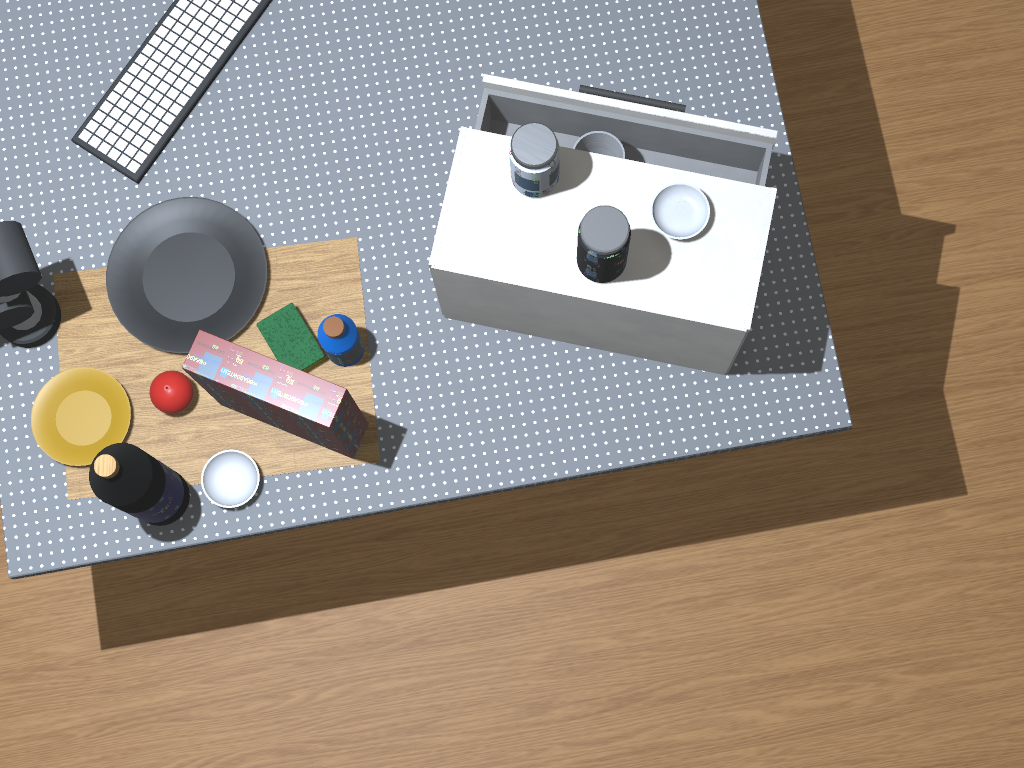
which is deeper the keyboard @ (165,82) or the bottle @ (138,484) keyboard
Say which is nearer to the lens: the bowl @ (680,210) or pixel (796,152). bowl @ (680,210)
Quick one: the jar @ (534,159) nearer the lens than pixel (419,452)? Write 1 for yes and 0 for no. 1
